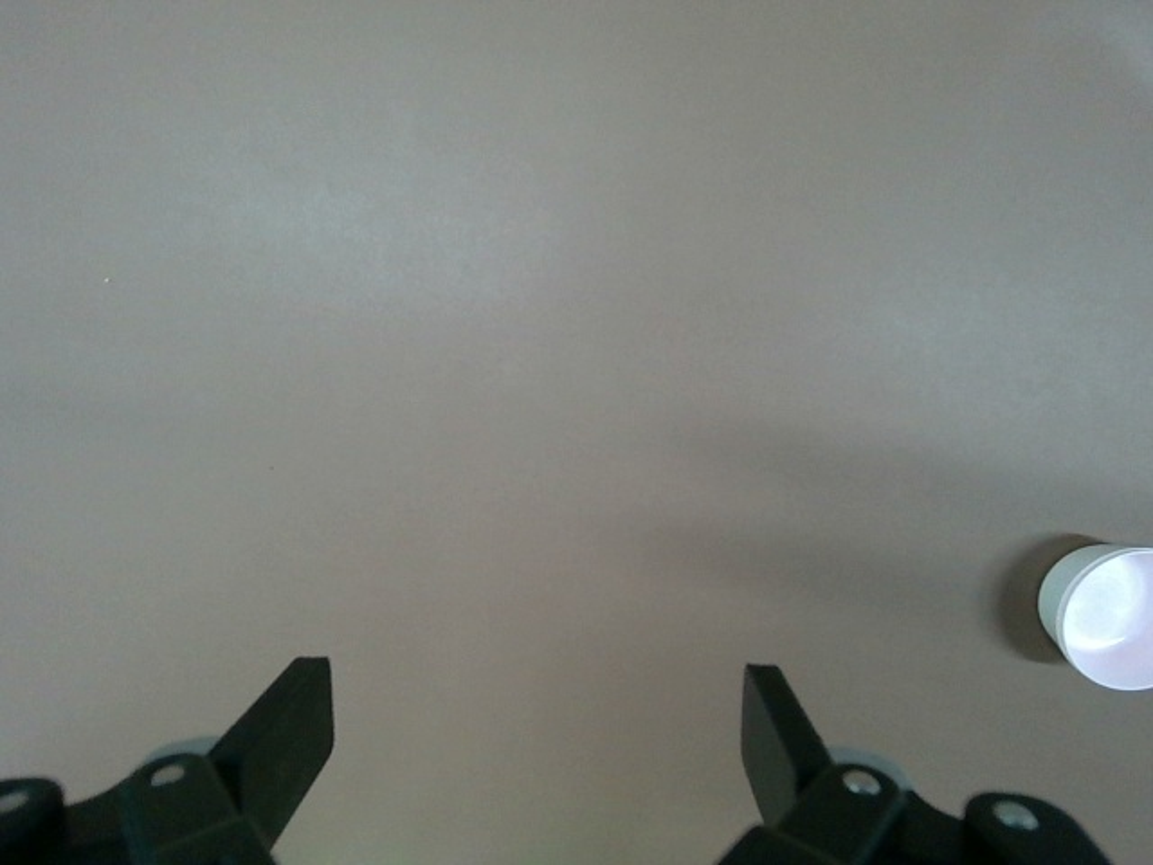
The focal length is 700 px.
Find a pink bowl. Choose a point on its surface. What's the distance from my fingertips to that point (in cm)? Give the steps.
Where the fingertips would meet: pixel (538, 704), depth ≈ 16.4 cm
Pink bowl: pixel (1103, 619), depth ≈ 58.2 cm
Ahead = object depth − fingertip depth = 58.2 − 16.4 = 41.8 cm
Right of the fingertips ≈ 44.9 cm
Down from the fingertips ≈ 8.8 cm
Total distance = √(ahead² + right² + down²) = √(41.8² + 44.9² + 8.8²) = 62.0 cm
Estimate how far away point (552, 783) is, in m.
0.64
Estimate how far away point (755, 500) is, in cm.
59.9
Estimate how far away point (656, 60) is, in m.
0.55
